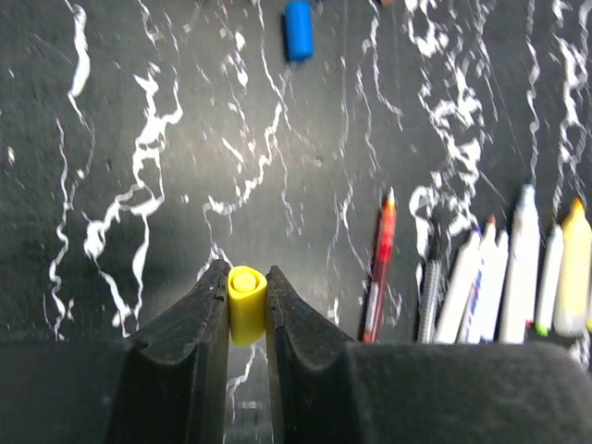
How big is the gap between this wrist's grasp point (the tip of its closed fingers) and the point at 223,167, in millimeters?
112

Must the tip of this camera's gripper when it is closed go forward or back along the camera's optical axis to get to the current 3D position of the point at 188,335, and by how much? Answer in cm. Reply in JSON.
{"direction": "back", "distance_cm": 6.8}

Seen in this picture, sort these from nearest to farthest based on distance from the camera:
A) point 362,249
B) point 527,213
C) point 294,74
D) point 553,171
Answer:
point 294,74, point 362,249, point 527,213, point 553,171

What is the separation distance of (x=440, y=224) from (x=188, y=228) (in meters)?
0.18

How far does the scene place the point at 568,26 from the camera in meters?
0.33

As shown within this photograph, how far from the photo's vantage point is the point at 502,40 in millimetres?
308

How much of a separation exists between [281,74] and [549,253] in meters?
0.25

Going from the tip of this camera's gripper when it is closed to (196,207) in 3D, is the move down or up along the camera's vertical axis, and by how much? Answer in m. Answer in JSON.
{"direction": "up", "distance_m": 0.028}

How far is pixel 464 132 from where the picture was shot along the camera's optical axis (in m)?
0.30

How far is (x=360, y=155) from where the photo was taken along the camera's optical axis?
0.898ft

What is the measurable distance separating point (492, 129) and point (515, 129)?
0.02 meters

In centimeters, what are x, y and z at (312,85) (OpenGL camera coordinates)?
(1.0, 8.7, -26.0)

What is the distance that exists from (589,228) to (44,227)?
0.39 metres

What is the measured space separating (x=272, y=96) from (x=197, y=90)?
1.84 inches

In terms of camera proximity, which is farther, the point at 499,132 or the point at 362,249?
the point at 499,132

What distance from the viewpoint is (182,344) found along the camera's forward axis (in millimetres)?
74

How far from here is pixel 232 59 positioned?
0.791 ft

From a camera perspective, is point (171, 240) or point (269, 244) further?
point (269, 244)

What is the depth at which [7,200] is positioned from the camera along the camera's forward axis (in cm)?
20.3

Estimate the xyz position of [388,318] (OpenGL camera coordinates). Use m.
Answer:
(0.064, -0.068, -0.289)

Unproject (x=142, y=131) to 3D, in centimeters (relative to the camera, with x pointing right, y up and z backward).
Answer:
(-9.0, 5.3, -22.6)

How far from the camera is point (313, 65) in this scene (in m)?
0.26

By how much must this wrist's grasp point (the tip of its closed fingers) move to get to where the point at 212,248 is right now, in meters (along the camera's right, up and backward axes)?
(-0.034, 0.003, -0.095)

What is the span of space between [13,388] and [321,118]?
0.820ft

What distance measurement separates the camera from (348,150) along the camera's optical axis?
0.27 metres

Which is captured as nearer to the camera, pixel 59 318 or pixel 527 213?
pixel 59 318

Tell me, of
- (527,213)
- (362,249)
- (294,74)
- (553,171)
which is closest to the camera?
(294,74)
